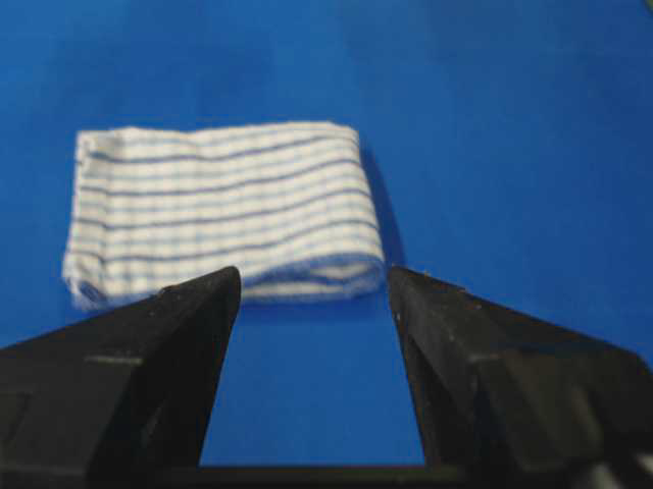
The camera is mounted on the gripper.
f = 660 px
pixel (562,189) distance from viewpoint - 40.3 centimetres.
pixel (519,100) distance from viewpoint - 44.6 centimetres.
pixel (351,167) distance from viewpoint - 36.6 centimetres.
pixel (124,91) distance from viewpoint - 43.3 centimetres.
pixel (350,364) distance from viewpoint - 32.9 centimetres.
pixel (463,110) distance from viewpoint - 43.9 centimetres.
